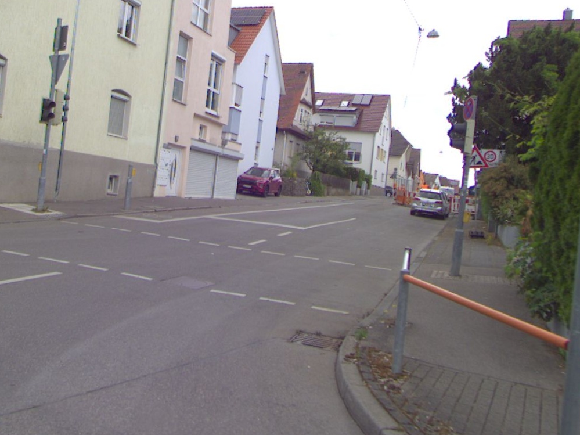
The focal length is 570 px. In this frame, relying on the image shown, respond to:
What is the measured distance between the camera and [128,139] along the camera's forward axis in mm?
18669

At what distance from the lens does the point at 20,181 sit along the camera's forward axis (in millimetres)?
14315

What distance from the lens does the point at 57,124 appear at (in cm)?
1371

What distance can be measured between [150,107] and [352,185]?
40049mm

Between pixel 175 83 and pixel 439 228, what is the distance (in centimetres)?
1195

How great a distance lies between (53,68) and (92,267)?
23.8 feet

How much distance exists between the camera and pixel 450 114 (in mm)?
23561

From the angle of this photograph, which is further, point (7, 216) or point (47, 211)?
point (47, 211)

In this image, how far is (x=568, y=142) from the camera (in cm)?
549

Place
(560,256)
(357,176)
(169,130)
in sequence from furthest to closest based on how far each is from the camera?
1. (357,176)
2. (169,130)
3. (560,256)

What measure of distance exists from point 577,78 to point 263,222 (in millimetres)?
12283

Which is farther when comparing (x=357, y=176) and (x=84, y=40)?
(x=357, y=176)

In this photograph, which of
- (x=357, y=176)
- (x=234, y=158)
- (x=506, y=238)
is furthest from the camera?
(x=357, y=176)

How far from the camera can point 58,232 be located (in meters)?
11.2

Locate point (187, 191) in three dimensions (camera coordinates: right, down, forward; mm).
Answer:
(-4419, -1067, 24199)

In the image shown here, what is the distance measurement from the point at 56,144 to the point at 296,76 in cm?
3958

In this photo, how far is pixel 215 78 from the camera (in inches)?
998

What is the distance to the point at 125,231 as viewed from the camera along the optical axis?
1238 centimetres

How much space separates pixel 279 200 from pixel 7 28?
21.2 meters

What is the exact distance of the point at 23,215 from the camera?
41.8 ft

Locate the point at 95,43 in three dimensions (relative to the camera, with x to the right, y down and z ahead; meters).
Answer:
(-5.85, -5.06, 16.43)

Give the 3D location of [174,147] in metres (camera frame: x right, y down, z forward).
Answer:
(-4.66, -2.73, 22.64)

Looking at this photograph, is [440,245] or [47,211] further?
[440,245]
